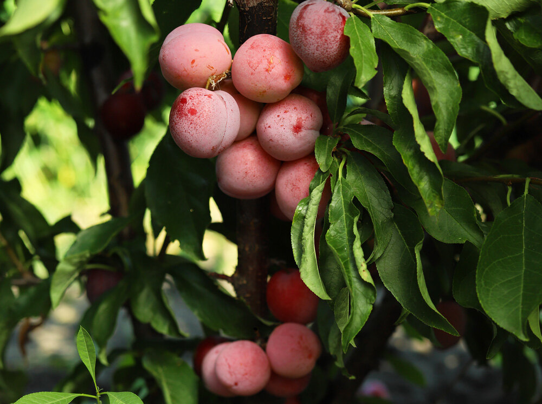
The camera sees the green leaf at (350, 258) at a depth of 0.437 m.
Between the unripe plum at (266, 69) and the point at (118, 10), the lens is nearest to the point at (118, 10).
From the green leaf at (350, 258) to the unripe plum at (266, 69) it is 0.125 m.
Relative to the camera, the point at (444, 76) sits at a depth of 0.415 m.
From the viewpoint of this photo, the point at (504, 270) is 0.425 m away.
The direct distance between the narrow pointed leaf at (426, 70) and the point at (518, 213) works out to 0.106 m.
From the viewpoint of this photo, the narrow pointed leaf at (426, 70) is 0.410 m away.
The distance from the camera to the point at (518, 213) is 0.442 m.
